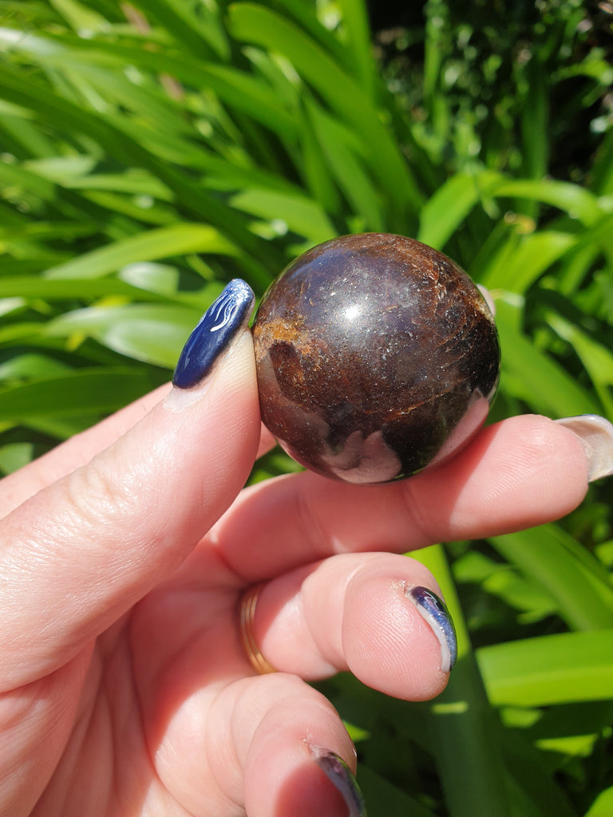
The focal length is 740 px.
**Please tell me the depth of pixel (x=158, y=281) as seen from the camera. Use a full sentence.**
The distance between the lens and pixel (x=158, y=281) is 21.3cm.

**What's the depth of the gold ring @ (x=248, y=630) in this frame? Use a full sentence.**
The distance from the camera to the gold ring @ (x=248, y=630) is 15.1cm.

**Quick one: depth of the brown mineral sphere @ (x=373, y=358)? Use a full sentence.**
Looking through the camera, the brown mineral sphere @ (x=373, y=358) is about 11.1cm away.

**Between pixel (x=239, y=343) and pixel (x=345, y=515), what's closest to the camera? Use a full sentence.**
From the camera's viewpoint, the closer of pixel (x=239, y=343) and pixel (x=345, y=515) is pixel (x=239, y=343).

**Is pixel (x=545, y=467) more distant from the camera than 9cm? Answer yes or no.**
Yes

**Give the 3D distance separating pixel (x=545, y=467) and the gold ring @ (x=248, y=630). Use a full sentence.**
Measured point to point, pixel (x=545, y=467) and the gold ring @ (x=248, y=630) are 6.7cm apart.

